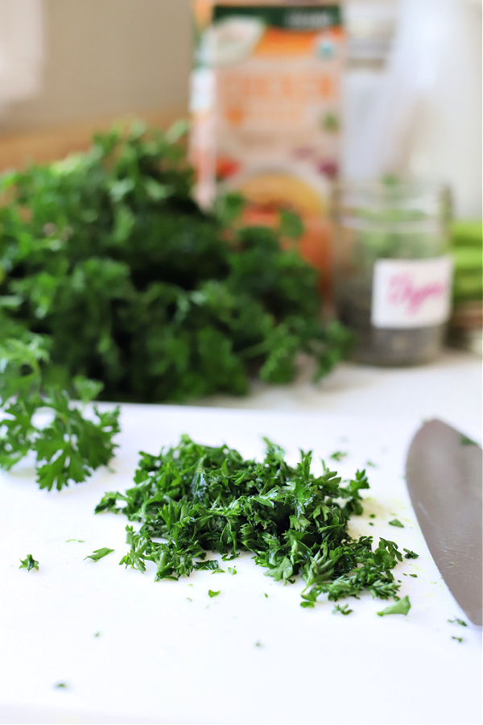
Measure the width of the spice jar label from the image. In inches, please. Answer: 1.8 inches
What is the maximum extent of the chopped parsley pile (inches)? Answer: 4.5 inches
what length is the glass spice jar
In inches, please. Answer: 4.1 inches
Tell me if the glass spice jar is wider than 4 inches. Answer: No
